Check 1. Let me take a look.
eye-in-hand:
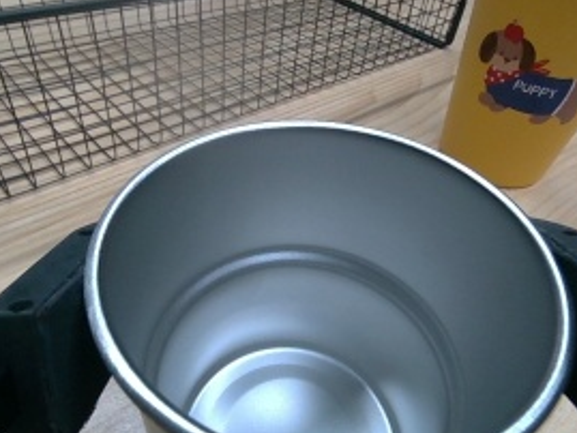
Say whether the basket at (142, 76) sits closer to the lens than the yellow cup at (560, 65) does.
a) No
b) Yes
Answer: a) No
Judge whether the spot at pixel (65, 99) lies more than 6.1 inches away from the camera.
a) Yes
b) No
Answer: a) Yes
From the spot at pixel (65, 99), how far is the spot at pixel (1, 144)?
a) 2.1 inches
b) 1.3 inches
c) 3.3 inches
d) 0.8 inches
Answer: a) 2.1 inches
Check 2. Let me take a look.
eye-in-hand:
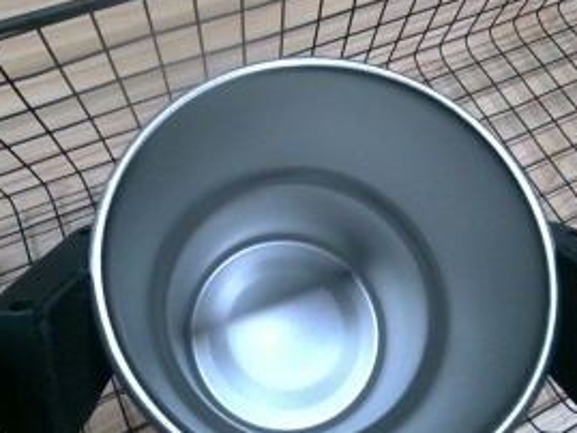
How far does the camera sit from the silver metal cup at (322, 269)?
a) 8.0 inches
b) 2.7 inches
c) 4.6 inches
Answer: c) 4.6 inches
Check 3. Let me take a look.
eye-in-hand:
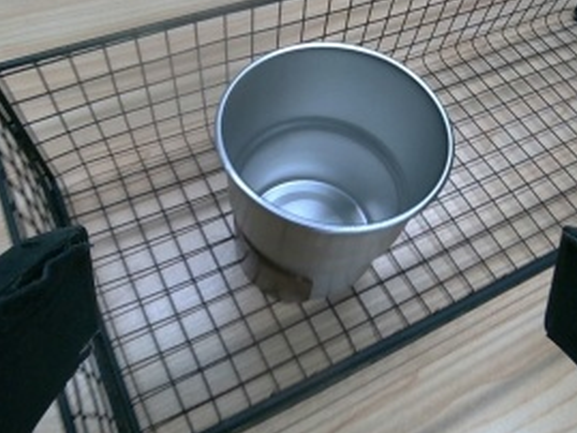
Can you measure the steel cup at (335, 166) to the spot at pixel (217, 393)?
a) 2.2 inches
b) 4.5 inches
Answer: b) 4.5 inches
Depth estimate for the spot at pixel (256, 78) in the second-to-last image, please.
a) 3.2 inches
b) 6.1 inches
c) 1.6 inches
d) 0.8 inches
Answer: a) 3.2 inches
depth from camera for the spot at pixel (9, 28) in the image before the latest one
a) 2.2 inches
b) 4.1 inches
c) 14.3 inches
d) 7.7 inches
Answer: b) 4.1 inches
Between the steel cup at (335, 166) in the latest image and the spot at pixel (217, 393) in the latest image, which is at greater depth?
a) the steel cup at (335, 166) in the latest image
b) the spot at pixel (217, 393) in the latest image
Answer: a) the steel cup at (335, 166) in the latest image
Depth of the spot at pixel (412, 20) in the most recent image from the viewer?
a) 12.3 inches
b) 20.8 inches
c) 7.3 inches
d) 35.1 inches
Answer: a) 12.3 inches
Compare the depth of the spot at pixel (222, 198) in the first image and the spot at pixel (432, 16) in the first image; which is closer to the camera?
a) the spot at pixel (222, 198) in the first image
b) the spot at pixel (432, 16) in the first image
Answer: a) the spot at pixel (222, 198) in the first image
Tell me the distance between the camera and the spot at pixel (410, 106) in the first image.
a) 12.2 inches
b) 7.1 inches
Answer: a) 12.2 inches
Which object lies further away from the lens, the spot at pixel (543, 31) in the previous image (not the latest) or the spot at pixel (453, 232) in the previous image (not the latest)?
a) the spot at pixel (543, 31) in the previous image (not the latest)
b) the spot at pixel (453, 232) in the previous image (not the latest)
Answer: a) the spot at pixel (543, 31) in the previous image (not the latest)
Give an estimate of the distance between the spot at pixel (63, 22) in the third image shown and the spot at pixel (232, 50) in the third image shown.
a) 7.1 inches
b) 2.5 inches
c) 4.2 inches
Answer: c) 4.2 inches
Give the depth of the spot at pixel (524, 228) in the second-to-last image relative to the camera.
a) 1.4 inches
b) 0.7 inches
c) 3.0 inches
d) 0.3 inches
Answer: c) 3.0 inches
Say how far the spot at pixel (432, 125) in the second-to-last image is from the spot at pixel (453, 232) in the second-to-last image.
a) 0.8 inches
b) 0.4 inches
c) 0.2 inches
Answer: a) 0.8 inches
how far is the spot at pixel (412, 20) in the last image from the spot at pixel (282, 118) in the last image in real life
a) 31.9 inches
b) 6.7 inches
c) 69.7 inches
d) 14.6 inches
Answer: b) 6.7 inches
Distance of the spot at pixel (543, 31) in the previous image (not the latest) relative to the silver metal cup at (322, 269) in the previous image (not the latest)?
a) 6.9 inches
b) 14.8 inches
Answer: a) 6.9 inches
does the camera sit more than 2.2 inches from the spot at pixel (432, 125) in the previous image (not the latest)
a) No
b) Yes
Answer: b) Yes
